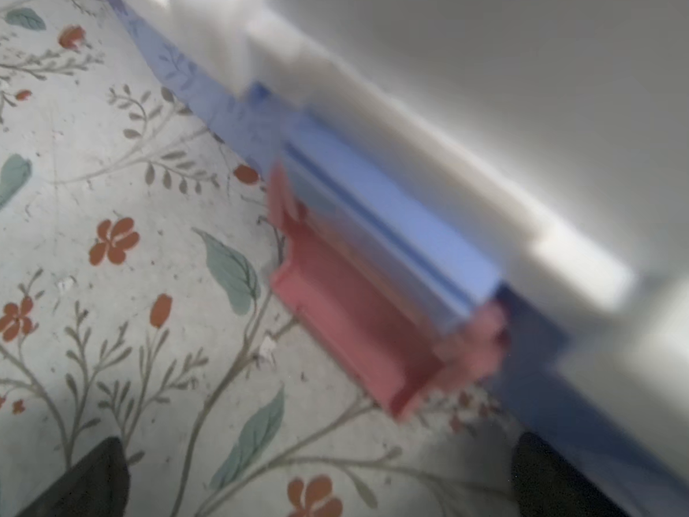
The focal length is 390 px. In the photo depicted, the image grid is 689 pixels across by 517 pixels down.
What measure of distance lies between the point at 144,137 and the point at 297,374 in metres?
0.096

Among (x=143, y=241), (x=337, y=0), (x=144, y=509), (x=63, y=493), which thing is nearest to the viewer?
(x=337, y=0)

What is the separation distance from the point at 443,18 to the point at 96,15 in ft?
0.573

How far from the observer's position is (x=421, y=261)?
0.060 meters

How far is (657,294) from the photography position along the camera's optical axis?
50 mm

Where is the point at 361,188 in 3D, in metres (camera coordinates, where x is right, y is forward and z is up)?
(0.002, 0.061, 0.010)

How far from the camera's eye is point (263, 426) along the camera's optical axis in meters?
0.107

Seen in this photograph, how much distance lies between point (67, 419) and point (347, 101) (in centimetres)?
11.4

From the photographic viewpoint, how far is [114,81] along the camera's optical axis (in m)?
0.143

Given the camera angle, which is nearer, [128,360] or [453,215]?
[453,215]

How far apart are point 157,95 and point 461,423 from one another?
0.145 m

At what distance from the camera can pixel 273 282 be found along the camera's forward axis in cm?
11.7

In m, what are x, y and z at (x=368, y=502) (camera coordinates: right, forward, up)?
(0.005, 0.102, -0.057)

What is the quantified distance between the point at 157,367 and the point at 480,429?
0.090m

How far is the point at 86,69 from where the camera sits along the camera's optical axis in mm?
145

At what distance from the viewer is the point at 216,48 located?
65 millimetres

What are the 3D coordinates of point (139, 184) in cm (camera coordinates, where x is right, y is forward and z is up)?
(-7.1, 12.9, 2.4)

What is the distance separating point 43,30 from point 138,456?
165 mm

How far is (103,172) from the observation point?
5.16 inches

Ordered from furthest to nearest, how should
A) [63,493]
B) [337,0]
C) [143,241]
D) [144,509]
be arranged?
1. [143,241]
2. [144,509]
3. [63,493]
4. [337,0]

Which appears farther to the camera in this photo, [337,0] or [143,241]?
[143,241]

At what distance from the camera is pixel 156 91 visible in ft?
0.463

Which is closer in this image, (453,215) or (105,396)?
(453,215)
